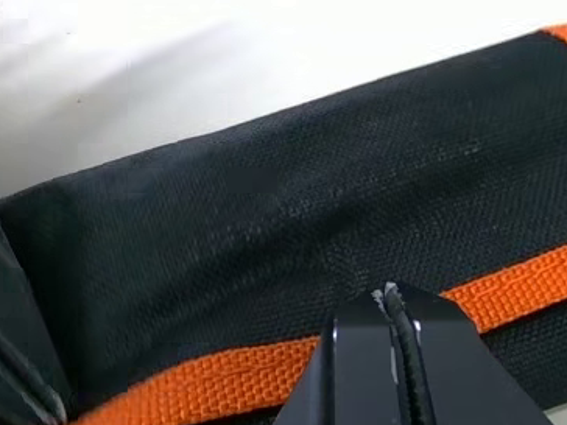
Operator: camera to the surface at (463, 326) distance pls
Report lengths in centimeters. Just the number.
Robot: 7.6
Operator: So how far is the surface at (327, 403) from the surface at (271, 66) (centimeters)? Just the number.
Robot: 11.7
Operator: Farther one, the surface at (327, 403) or the surface at (73, 333)?
Robot: surface at (73, 333)
Operator: Depth check: which is nearer the camera, the surface at (369, 263) or the surface at (271, 66)?
Robot: surface at (369, 263)
Operator: depth from camera for the surface at (545, 210)
Report lengths in centimeters. Just the number.
Robot: 11.1
Operator: Report the depth value at the surface at (100, 112). Report lengths in centimeters. Just the number.
Robot: 16.0
Operator: Tell me the distance between the surface at (73, 333) and the surface at (545, 210). Report lengths in centimeters. Just the number.
Robot: 8.5
